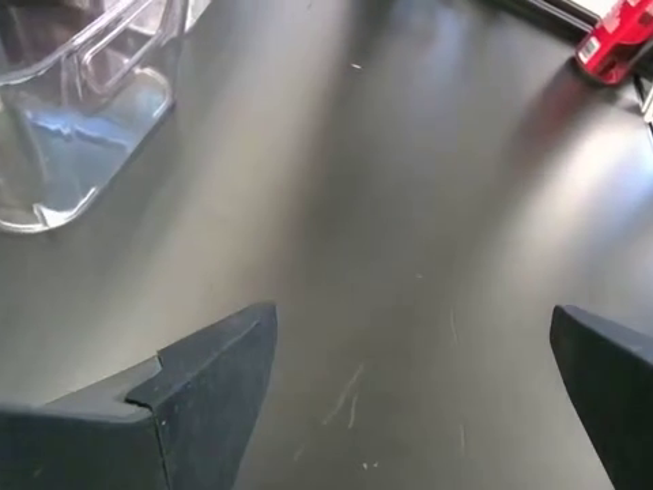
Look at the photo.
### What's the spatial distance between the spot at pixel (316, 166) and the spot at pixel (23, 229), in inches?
I get 7.0 inches.

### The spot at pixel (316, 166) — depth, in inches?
About 12.9 inches from the camera.

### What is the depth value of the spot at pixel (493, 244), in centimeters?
The depth is 33.4 centimeters.

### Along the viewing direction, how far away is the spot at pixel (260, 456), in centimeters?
Approximately 21.8 centimeters.

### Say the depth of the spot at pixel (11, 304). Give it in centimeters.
22.8 centimeters.

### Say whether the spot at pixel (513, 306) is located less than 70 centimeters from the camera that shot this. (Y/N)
Y

